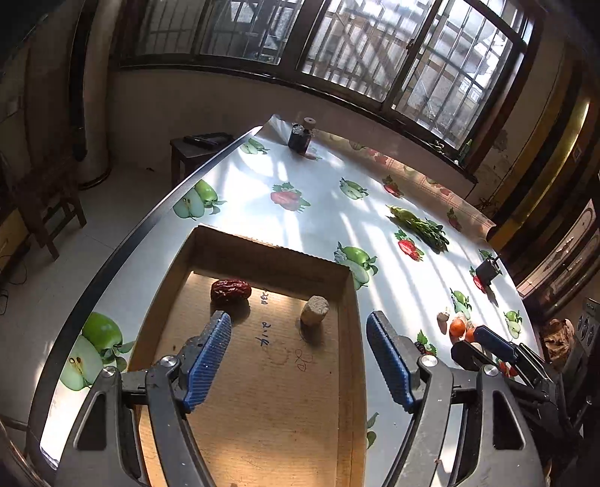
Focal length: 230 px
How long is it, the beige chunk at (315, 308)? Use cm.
around 3.6cm

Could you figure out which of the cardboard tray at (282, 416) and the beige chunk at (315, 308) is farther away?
The beige chunk is more distant.

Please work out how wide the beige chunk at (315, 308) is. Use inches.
1.0in wide.

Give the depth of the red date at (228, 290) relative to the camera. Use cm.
Depth: 22.2cm.

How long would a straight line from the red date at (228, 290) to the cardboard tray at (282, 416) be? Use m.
Best guess: 0.137m.

